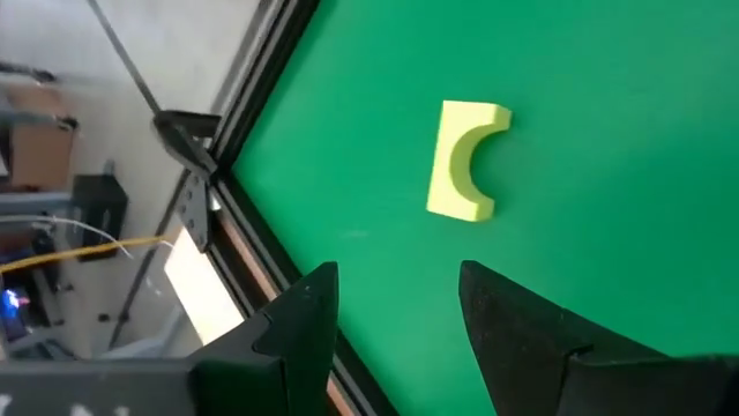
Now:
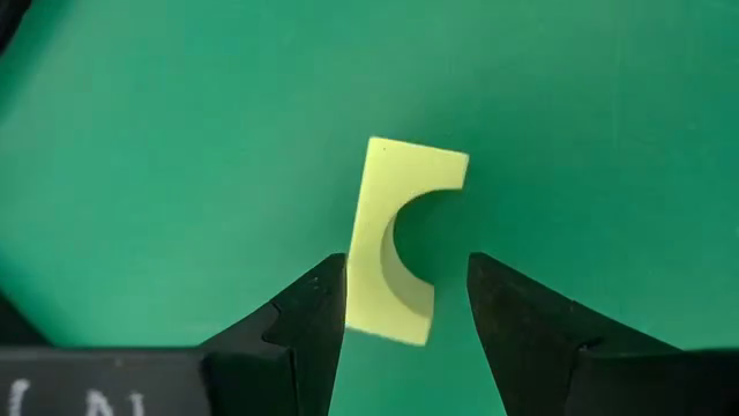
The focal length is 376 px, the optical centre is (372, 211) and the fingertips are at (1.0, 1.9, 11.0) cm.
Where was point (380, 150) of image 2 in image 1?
[447, 105]
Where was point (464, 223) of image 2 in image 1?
[515, 153]
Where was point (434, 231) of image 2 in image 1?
[496, 160]
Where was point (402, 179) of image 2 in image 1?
[458, 123]
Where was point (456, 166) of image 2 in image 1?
[488, 112]
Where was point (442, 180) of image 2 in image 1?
[481, 121]
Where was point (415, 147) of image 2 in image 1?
[465, 103]
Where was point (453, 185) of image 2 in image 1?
[486, 123]
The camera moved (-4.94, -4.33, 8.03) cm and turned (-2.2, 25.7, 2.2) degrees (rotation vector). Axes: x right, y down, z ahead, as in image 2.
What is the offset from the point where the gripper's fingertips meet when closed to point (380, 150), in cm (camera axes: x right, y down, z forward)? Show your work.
Match in image 1: (447, 105)
Lens distortion: small
With the camera's turn undone = (447, 105) rotated by (2.2, -25.7, -2.2) degrees = (271, 88)
Shift in x = 271 − 380 = -109 px
Pixels from centre = 271 − 372 = -101 px
Depth = (focal length × move right − pixels from centre × move ahead) / shift = (376 × (-4.94) − (-101) × 8.03) / (-109) = (-1857.44 − (-811.03)) / (-109) = -1046.41 / (-109) = 9.6 cm
Right of the camera = (x − centre x) × depth / focal length = (380 − 372) × 9.6 / 376 = 0.2 cm
Down from the camera = (y − centre y) × depth / focal length = (150 − 211) × 9.6 / 376 = -1.6 cm
Offset = (right, down, depth) − fingertips = (0.2, -1.6, 9.6) − (1.0, 1.9, 11.0) = (-0.8, -3.5, -1.4) cm
Would closing now pinch that exact spot? no
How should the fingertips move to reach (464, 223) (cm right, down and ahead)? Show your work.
Match in image 1: (515, 153)
Lens distortion: small
With the camera's turn undone = (515, 153) rotated by (2.2, -25.7, -2.2) degrees = (338, 140)
Shift in x = 338 − 464 = -126 px
Pixels from centre = 338 − 372 = -34 px
Depth = (focal length × move right − pixels from centre × move ahead) / shift = (376 × (-4.94) − (-34) × 8.03) / (-126) = (-1857.44 − (-273.02)) / (-126) = -1584.42 / (-126) = 12.6 cm
Right of the camera = (x − centre x) × depth / focal length = (464 − 372) × 12.6 / 376 = 3.1 cm
Down from the camera = (y − centre y) × depth / focal length = (223 − 211) × 12.6 / 376 = 0.4 cm
Offset = (right, down, depth) − fingertips = (3.1, 0.4, 12.6) − (1.0, 1.9, 11.0) = (2.1, -1.5, 1.6) cm
Would closing now pinch that exact spot? no
